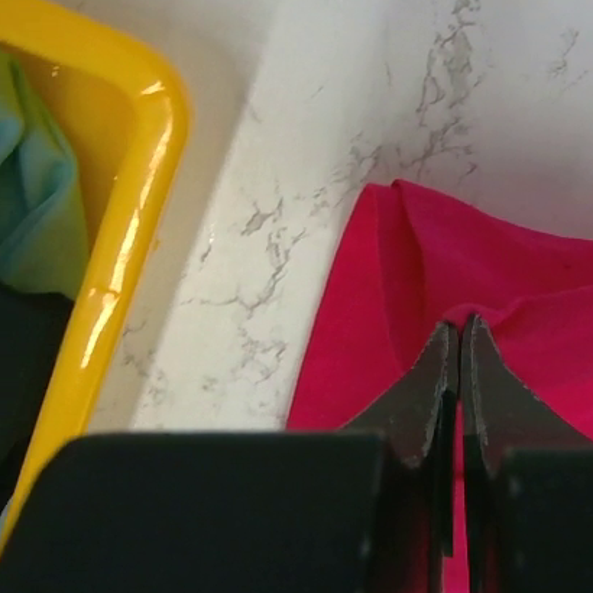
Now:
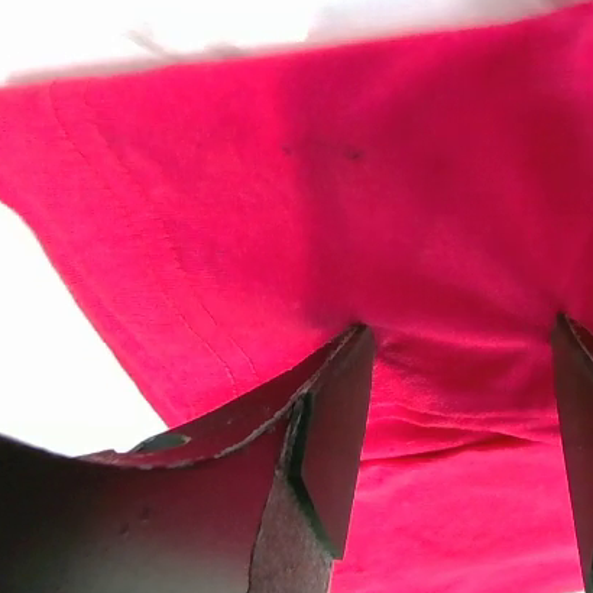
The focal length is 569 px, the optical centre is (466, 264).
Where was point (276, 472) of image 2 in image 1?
on the gripper
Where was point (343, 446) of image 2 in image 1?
on the gripper
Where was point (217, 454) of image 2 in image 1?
on the gripper
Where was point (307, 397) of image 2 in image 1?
on the gripper
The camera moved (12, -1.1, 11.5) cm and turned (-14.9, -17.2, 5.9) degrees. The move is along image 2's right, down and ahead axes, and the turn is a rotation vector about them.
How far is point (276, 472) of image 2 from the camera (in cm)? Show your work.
Same point in image 1: it moves with the camera, so can't triangulate
Depth by eye ≈ 7.5 cm
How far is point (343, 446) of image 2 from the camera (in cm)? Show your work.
Same point in image 1: it moves with the camera, so can't triangulate
Depth by eye ≈ 11.3 cm
